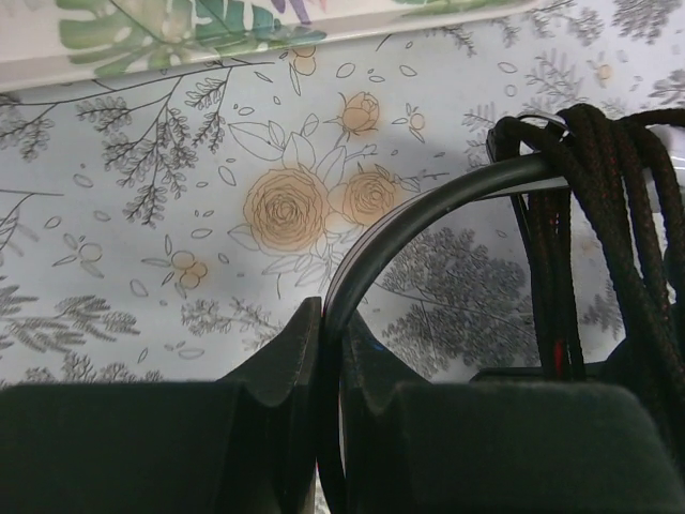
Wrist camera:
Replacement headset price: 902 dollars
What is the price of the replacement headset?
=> The replacement headset costs 902 dollars.
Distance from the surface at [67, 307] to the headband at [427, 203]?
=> 15.6 cm.
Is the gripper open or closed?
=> Nearly closed, on the black band
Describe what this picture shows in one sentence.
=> A dark gripper is at a curved black band with a dark braided cord wrapped around it, above a white floral-patterned surface with the edge of a leaf-patterned tray at the top.
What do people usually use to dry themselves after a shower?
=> A towel
